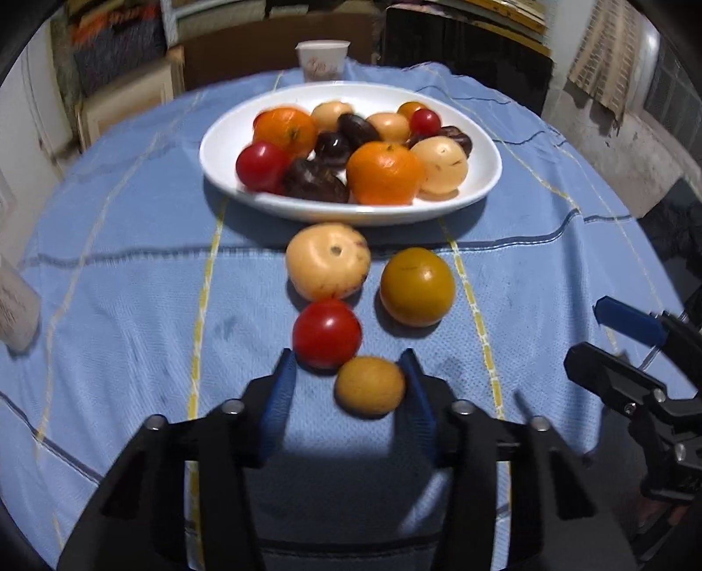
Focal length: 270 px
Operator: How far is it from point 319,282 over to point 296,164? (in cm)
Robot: 7.2 cm
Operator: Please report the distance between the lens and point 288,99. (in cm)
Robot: 25.2 cm
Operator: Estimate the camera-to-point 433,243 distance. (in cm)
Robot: 16.9 cm
